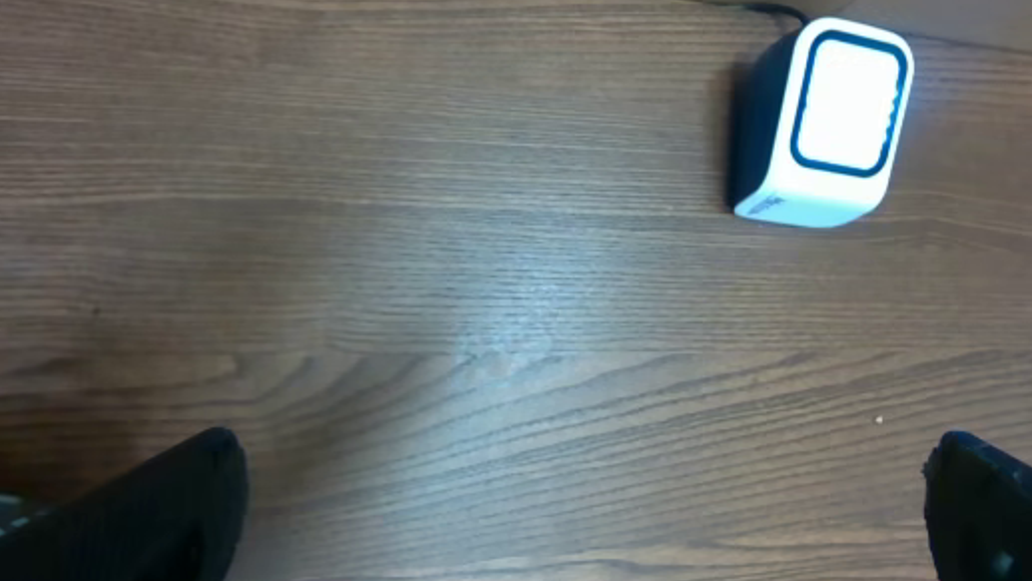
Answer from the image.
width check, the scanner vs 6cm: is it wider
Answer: yes
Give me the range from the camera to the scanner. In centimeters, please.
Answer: 40.4cm
